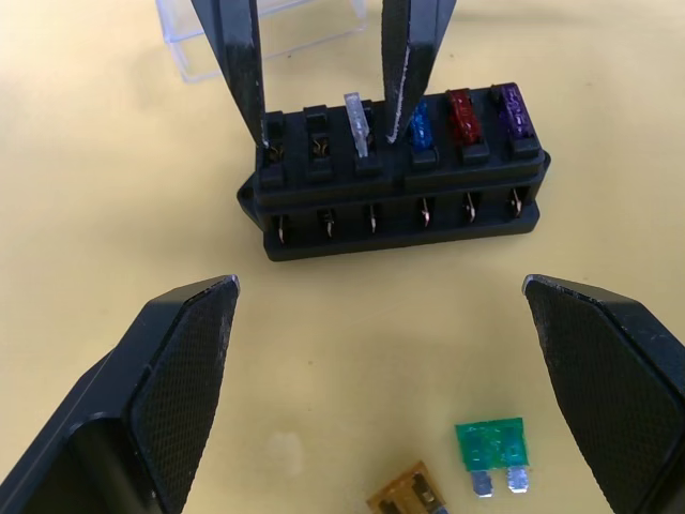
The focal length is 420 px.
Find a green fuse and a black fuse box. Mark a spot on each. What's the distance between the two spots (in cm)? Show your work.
Green fuse: at (493, 444), depth ≈ 11.4 cm
Black fuse box: at (319, 198), depth ≈ 13.3 cm
Gap across the image ≈ 8.5 cm
Depth gap = 13.3 − 11.4 = 1.9 cm
Straight-line distance = √(gap across the image² + depth gap²) = √(8.5² + 1.9²) = 8.7 cm
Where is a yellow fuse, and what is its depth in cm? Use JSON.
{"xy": [412, 493], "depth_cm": 11.3}
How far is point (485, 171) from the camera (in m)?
0.129
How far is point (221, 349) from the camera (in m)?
0.090
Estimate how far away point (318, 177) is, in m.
0.129
